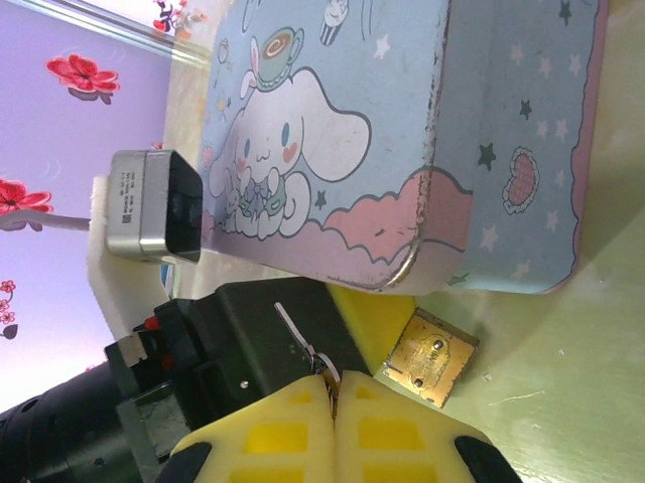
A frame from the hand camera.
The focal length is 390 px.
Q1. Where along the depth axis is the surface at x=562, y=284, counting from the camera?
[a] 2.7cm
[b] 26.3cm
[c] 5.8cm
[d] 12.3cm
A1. d

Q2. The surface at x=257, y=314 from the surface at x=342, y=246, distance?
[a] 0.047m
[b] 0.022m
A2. a

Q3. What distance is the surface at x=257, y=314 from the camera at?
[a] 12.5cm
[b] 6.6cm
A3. a

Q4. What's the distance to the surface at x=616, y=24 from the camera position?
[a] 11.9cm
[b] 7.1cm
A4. a

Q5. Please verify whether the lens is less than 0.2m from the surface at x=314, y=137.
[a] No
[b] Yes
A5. b

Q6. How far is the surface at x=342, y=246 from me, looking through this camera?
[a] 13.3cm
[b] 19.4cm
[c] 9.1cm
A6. c

